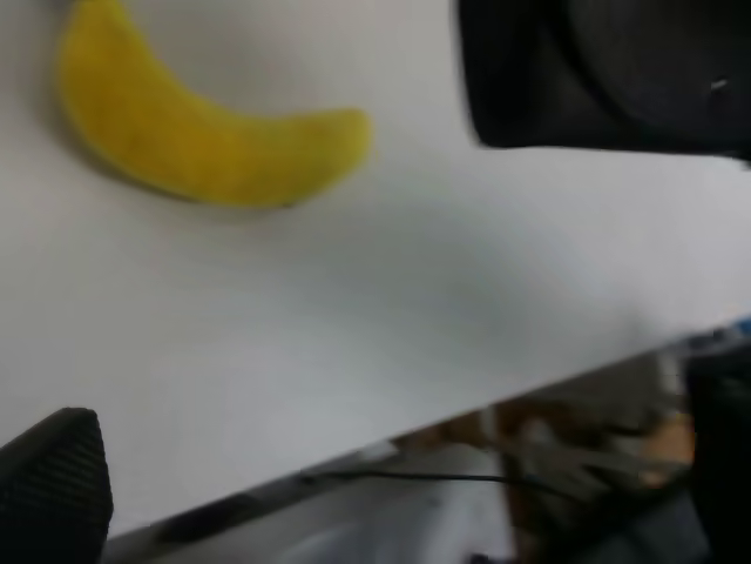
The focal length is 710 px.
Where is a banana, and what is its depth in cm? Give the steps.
Pixel: (194, 149)
Edges: (59, 59), (331, 183)
Size in pixels = sqrt((331 - 59)^2 + (183 - 59)^2) = 299 px
Actual size ≈ 14.3 cm
Depth = focal length * actual size / size in pixels = 710 * 14.3 / 299 = 34.0 cm
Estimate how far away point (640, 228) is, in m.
0.583
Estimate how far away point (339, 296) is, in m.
0.424
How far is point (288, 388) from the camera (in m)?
0.401
